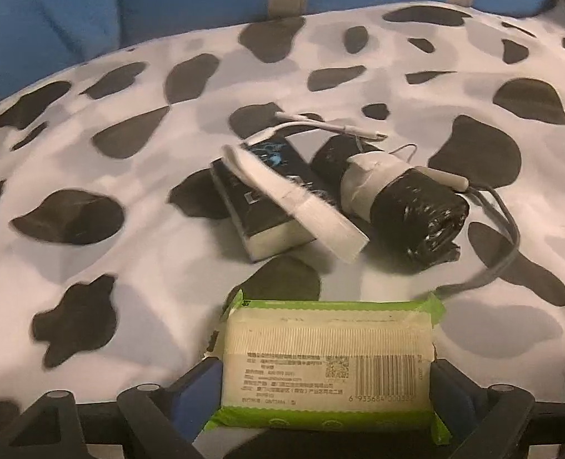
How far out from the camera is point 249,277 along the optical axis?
206 millimetres

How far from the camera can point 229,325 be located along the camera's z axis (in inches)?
5.96

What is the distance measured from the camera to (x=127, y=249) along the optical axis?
22.4cm

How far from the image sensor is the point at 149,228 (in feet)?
0.77

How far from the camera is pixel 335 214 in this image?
200 millimetres

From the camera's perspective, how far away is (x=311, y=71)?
36.5 cm

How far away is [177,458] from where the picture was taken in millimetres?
67

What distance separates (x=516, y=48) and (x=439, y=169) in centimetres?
21.4

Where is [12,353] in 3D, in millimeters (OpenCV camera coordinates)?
(-147, 61, 180)

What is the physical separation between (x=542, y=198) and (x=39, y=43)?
0.50 meters

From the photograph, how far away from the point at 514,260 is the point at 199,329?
0.544ft

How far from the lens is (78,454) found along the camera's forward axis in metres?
0.06

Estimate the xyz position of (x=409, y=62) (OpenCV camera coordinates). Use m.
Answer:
(0.116, -0.161, 0.357)

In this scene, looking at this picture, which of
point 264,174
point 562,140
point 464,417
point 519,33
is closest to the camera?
point 464,417

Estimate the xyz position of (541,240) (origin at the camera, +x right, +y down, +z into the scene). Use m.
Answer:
(0.145, 0.004, 0.201)

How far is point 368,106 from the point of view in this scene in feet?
1.03

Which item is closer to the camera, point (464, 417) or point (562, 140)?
point (464, 417)

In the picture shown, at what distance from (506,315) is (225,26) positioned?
0.41 meters

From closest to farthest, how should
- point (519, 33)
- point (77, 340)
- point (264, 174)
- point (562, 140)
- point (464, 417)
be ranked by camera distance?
point (464, 417) < point (77, 340) < point (264, 174) < point (562, 140) < point (519, 33)

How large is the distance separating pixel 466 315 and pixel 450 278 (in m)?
0.02

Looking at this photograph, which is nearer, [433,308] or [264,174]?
[433,308]

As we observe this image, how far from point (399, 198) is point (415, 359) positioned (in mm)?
88

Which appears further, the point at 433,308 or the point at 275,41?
the point at 275,41
